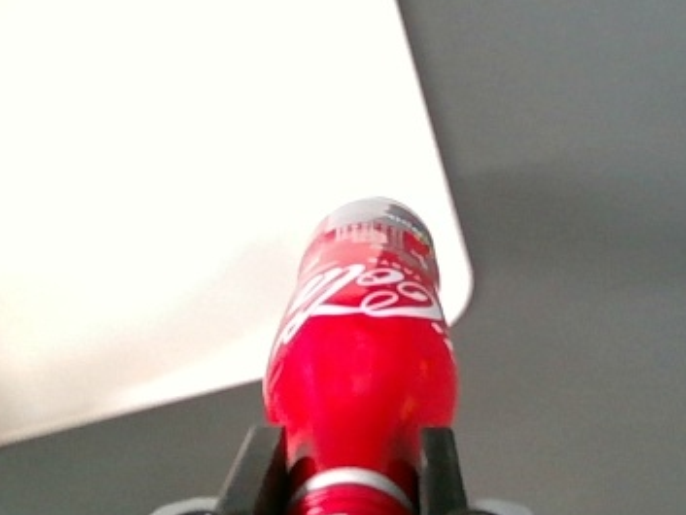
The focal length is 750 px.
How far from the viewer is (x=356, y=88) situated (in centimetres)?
37.2

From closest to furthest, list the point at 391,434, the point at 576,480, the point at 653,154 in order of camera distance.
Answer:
the point at 391,434 < the point at 653,154 < the point at 576,480

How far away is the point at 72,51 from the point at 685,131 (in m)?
0.31

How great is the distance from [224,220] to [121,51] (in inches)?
3.91

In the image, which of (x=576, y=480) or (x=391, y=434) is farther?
(x=576, y=480)

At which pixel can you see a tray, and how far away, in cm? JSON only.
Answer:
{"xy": [131, 94], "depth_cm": 38.1}

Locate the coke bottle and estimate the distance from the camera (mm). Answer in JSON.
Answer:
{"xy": [358, 366], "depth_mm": 163}

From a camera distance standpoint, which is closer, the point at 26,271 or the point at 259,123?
the point at 259,123

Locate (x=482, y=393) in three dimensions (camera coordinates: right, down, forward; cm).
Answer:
(7.8, 7.6, 41.9)

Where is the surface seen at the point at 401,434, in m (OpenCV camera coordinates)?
(0.012, 0.035, 0.152)

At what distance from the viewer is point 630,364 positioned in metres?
0.41

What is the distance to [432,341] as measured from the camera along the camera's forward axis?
0.18 meters

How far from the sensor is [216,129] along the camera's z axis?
383 mm

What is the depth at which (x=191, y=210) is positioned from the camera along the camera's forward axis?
1.307 ft

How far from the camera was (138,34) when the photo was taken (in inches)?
14.62

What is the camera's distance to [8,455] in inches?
17.88

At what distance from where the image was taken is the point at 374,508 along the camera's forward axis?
0.13 m

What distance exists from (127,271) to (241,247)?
64 mm

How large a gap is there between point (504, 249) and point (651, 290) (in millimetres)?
84
